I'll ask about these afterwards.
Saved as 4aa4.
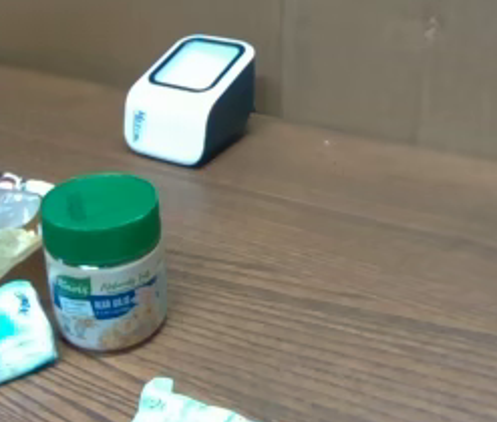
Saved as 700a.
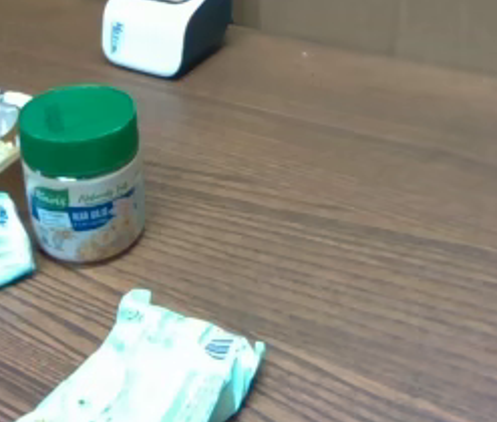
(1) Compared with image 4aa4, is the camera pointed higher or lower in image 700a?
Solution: Lower
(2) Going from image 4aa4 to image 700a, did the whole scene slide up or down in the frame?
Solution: Up
